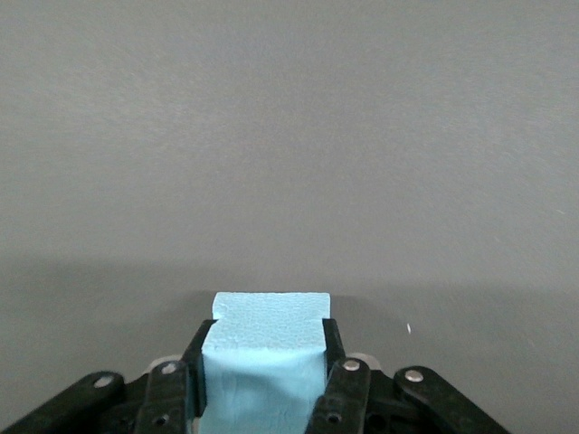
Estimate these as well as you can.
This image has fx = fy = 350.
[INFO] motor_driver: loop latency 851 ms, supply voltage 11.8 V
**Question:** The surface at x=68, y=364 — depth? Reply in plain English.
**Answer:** The camera is separated from the surface at x=68, y=364 by 21.5 cm.

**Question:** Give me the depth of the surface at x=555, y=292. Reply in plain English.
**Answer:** The surface at x=555, y=292 appears at a camera distance of 20.1 cm.

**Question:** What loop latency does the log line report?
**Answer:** The log line reports a loop latency of 851 ms.

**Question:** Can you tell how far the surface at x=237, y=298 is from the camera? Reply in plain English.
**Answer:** From the lens, the surface at x=237, y=298 is about 16.9 cm away.

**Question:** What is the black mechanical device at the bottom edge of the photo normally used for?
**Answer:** It is normally used for grasping and holding objects.

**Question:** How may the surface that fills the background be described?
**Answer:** A plain, smooth grey surface

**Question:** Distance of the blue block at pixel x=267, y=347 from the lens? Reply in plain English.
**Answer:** The range from the camera to the blue block at pixel x=267, y=347 is 13.2 cm.

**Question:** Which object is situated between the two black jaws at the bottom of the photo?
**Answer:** A light blue block is situated between the two black jaws.

